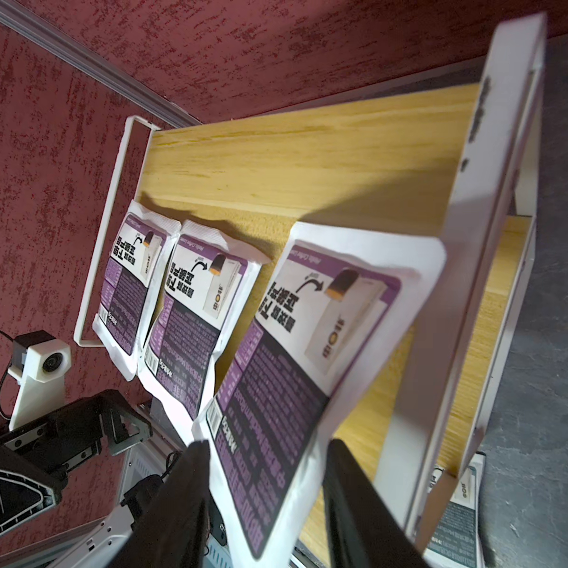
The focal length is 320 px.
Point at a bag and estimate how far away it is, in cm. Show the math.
Position in the image: (350, 288)
Opposite edges: (226, 529), (375, 232)
Apparent span = sqrt((375 - 226)^2 + (529 - 232)^2) = 332 px
Actual span ≈ 11.1 cm
Distance from the camera = focal length * actual span / apparent span = 320 * 11.1 / 332 = 10.7 cm
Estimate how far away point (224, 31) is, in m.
0.52
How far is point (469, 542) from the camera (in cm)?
34.7
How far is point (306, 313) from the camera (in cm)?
11.5
